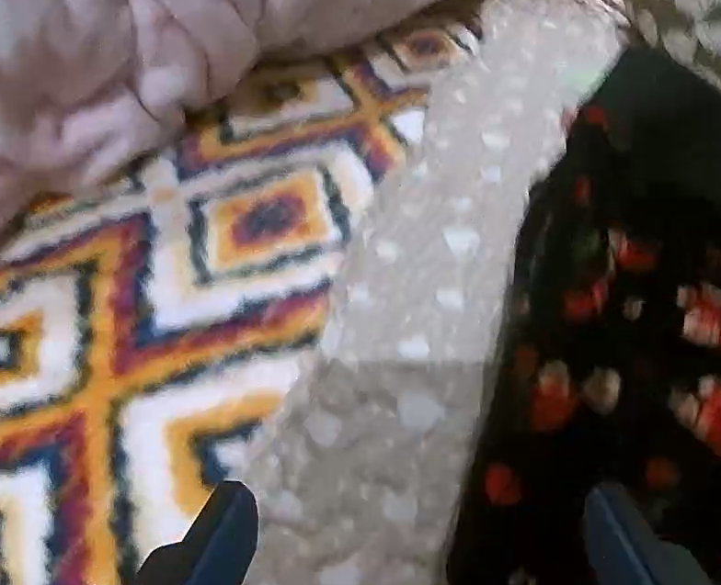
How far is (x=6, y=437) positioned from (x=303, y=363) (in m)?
0.134

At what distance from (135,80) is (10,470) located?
205 mm

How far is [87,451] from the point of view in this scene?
0.200m

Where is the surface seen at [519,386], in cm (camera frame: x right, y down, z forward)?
(4.9, 2.9, 16.9)

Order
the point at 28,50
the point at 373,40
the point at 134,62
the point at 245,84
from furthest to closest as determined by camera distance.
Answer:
the point at 373,40
the point at 245,84
the point at 134,62
the point at 28,50

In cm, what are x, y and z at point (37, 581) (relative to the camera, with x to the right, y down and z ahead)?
(-12.3, 10.2, 16.4)

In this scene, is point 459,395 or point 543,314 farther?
point 459,395

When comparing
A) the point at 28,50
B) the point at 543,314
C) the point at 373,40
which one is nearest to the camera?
the point at 543,314

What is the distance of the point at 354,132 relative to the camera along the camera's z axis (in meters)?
0.342

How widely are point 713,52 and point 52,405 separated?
1.745 ft

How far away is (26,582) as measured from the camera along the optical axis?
0.163m

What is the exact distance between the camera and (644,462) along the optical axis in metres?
0.140

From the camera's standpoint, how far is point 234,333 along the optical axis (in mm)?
236

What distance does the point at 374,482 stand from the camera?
193 millimetres

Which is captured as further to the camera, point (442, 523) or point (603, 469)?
point (442, 523)

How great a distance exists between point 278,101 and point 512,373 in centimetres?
26.5

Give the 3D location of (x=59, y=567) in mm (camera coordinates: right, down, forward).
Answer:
(-114, 97, 169)

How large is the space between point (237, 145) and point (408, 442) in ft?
0.688

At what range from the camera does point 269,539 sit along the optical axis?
0.584 ft

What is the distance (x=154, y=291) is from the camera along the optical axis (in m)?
0.250

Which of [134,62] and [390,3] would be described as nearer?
[134,62]

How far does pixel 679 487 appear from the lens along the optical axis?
5.23 inches

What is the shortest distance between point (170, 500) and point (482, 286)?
16.2 cm
